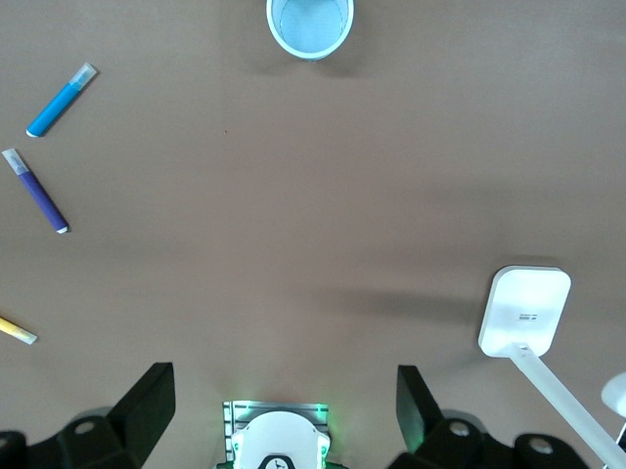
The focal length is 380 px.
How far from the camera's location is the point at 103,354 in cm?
66.1

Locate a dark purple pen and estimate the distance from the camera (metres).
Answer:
[37, 190], 0.544 metres

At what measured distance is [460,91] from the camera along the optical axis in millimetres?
504

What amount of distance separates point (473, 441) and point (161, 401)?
105 millimetres

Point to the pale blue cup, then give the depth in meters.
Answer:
(310, 24), 0.474 meters

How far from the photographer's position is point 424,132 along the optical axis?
0.524 meters

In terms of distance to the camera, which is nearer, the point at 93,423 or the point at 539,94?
the point at 93,423

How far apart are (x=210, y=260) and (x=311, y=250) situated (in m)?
0.159

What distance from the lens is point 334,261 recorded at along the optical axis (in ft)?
1.956

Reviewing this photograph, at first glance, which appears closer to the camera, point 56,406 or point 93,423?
point 93,423

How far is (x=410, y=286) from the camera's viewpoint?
2.010 ft

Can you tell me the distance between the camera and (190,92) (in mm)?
504

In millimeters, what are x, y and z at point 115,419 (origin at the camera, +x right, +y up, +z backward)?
(-60, -55, -113)

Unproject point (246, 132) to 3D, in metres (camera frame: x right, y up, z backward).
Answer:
(-0.095, 0.144, -0.524)

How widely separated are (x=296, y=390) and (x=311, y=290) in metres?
0.211

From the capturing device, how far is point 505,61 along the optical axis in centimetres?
49.1

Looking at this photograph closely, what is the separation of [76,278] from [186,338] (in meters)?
0.200

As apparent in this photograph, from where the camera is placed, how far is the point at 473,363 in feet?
2.199
